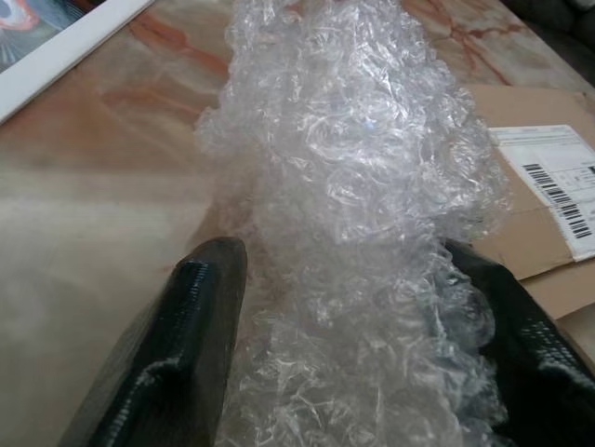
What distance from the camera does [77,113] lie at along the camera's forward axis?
163mm

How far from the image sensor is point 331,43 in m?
0.100

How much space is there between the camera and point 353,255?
0.079m

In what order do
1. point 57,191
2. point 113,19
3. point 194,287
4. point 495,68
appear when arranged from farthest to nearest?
point 495,68, point 113,19, point 57,191, point 194,287

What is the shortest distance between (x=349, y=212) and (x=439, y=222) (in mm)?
22

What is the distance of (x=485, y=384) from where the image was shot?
0.208 ft

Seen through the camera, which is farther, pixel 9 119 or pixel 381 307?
pixel 9 119

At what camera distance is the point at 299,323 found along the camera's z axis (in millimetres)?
82

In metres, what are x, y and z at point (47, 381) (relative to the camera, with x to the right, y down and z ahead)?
(-0.070, 0.044, 0.103)

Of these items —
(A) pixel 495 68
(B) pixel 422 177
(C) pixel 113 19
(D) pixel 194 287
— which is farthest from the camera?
(A) pixel 495 68

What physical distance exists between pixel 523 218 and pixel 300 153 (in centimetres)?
15.6

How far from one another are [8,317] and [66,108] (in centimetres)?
9.5

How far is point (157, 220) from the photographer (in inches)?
5.63

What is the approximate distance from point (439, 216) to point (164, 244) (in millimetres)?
98

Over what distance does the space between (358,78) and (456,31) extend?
361 mm

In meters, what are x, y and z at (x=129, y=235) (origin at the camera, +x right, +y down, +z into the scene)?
(-0.062, 0.005, 0.136)

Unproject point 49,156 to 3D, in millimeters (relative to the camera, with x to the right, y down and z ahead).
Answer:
(-97, -25, 145)

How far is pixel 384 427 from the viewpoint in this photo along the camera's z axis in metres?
0.065

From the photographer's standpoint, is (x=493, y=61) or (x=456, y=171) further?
(x=493, y=61)

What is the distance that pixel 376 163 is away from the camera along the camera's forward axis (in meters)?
0.085

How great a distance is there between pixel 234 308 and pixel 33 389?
0.215ft

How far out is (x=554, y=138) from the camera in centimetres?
25.3
